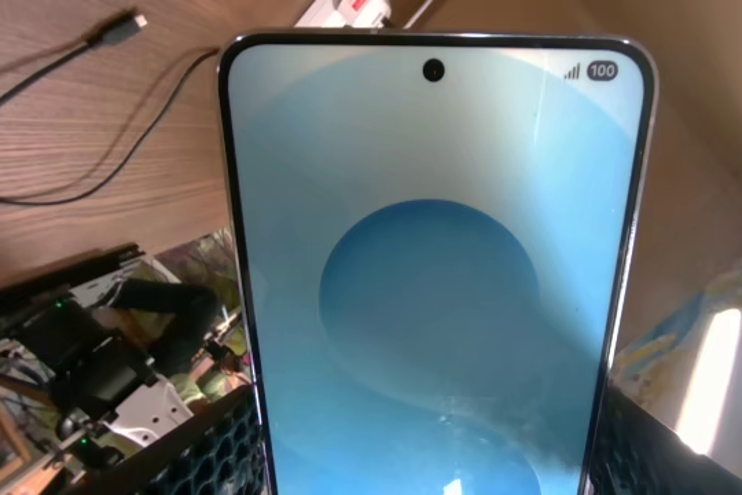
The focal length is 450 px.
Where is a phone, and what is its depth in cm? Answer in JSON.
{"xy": [434, 151], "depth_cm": 7.4}
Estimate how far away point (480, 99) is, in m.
0.071
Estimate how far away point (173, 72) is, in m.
0.382
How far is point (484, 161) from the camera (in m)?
0.074
